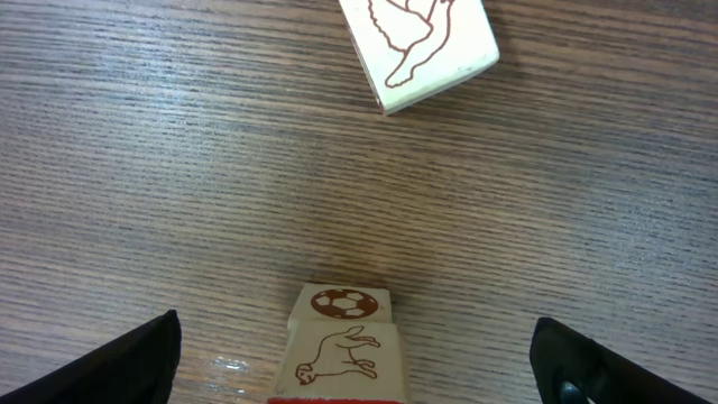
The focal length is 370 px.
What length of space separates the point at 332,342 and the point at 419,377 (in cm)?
6.3

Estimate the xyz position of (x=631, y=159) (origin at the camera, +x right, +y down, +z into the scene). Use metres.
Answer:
(0.092, -0.014, 0.120)

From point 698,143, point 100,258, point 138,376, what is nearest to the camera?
point 138,376

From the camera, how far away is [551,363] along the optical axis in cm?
8.5

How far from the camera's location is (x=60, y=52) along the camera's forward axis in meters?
0.125

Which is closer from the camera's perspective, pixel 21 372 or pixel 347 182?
pixel 347 182

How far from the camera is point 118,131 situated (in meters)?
0.129

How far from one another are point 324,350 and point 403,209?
0.184 ft

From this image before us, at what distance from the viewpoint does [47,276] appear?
14.1 centimetres

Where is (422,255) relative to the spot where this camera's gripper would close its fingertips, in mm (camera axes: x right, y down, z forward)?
(24, -15, 35)

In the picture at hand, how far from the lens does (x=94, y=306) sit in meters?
0.142

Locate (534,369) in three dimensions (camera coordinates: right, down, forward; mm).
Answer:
(46, 44, 94)

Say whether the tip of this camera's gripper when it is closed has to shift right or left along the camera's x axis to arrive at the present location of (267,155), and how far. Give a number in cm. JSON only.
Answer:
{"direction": "left", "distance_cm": 3.1}

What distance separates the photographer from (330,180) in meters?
0.127

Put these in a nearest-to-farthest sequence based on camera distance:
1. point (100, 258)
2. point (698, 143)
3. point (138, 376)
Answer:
point (138, 376) < point (698, 143) < point (100, 258)

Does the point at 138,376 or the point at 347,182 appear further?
the point at 347,182

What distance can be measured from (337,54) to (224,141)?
49 mm

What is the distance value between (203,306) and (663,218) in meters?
0.168

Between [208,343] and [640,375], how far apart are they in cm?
13.6

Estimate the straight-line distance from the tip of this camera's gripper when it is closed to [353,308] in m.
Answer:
0.021

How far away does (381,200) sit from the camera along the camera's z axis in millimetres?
127

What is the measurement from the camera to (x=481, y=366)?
13.6 centimetres

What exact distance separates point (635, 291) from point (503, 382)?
0.057 meters

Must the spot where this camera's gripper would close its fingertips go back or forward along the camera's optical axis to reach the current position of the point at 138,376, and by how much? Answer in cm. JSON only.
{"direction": "back", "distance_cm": 1.7}

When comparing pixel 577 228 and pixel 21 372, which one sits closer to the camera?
pixel 577 228

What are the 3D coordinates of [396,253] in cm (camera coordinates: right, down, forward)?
(1.5, 1.9, 13.0)

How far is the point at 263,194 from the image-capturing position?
0.426ft
